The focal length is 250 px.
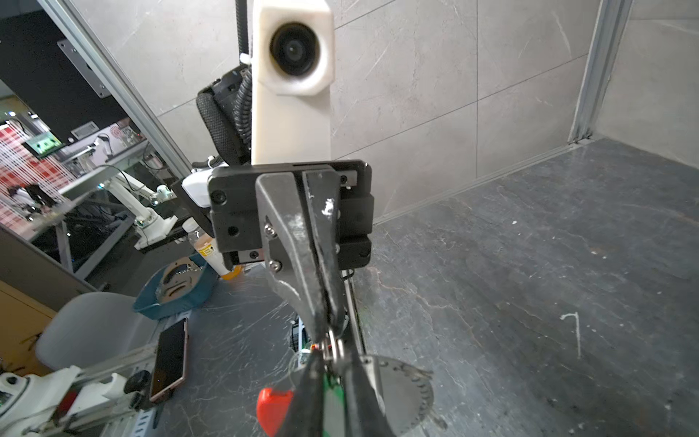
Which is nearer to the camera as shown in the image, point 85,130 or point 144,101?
point 144,101

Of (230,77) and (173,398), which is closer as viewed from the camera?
(230,77)

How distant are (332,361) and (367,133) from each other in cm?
61.3

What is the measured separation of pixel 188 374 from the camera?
1.786ft

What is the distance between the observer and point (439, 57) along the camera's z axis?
1.832 feet

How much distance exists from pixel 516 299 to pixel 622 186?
0.347m

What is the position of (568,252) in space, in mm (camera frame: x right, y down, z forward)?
(429, 58, 448)

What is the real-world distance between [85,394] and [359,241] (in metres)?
0.863

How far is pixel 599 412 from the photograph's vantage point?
0.986 feet

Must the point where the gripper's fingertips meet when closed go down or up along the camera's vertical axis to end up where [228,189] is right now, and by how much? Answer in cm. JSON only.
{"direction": "up", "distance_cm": 6.5}

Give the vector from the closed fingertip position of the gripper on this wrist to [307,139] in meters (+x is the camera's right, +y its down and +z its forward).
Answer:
(-0.015, -0.097, 0.058)

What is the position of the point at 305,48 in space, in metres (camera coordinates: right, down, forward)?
(-0.013, -0.073, 0.113)

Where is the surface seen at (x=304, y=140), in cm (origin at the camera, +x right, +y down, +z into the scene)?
(-1.8, -4.6, 15.2)

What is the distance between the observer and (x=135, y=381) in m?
0.557

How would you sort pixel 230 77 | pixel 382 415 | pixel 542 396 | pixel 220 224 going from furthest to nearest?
pixel 542 396
pixel 230 77
pixel 220 224
pixel 382 415

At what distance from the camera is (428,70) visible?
569 millimetres

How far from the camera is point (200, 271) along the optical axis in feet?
2.397

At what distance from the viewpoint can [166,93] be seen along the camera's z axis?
1.746 ft

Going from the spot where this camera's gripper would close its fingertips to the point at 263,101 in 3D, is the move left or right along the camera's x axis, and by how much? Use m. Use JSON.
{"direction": "left", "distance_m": 0.037}

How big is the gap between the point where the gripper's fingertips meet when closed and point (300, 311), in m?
0.022

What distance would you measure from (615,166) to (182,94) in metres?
0.968

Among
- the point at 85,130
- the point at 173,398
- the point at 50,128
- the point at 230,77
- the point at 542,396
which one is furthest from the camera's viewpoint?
the point at 85,130

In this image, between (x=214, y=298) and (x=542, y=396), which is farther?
(x=214, y=298)

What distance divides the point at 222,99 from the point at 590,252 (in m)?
0.611

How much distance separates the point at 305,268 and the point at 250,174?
6.5 cm

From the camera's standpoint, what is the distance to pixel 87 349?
75.9 cm

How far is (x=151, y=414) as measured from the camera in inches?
19.81
